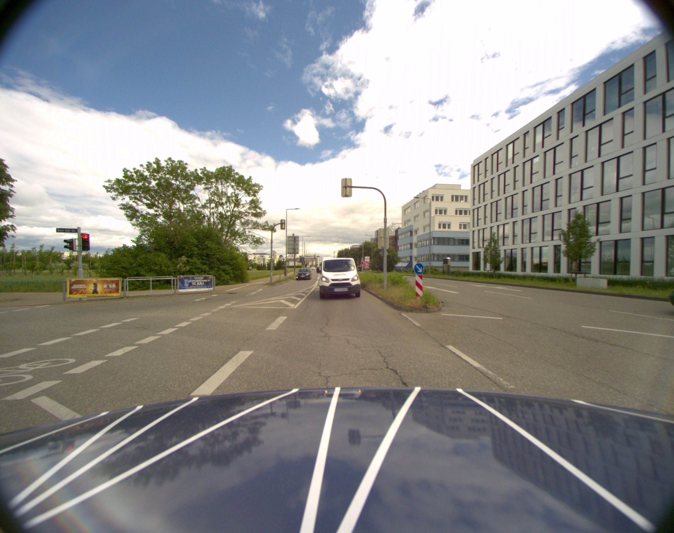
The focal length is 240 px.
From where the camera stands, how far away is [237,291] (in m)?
16.5

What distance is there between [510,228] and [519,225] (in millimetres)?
1476

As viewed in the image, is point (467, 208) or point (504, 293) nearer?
point (504, 293)

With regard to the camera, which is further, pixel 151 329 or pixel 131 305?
pixel 131 305

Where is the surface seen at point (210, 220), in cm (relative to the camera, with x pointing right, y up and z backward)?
(-1327, 508, -2450)

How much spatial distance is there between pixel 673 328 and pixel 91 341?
13973 mm

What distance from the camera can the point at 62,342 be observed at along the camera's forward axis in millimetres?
5690

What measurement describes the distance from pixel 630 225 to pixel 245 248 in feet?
126

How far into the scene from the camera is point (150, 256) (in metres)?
17.8

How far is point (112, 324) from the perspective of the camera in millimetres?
7375

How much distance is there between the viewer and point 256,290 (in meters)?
17.0

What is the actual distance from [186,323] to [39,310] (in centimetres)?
817

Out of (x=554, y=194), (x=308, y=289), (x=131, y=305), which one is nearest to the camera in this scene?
(x=131, y=305)

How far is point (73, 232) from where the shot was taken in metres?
11.2

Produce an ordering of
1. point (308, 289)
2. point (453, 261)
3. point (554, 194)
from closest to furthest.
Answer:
point (308, 289) → point (554, 194) → point (453, 261)

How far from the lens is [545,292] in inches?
490

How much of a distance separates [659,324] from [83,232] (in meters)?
21.4

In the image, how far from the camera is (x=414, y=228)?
6687 centimetres

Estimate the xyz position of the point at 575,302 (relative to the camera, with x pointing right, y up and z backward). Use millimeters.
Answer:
(9528, -1320, -9509)

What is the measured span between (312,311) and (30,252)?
70.3 meters

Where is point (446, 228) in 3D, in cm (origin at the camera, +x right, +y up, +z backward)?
(2486, 934, -5457)

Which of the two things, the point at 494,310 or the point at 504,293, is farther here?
the point at 504,293

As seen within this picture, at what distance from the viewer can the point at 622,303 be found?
8.94 metres
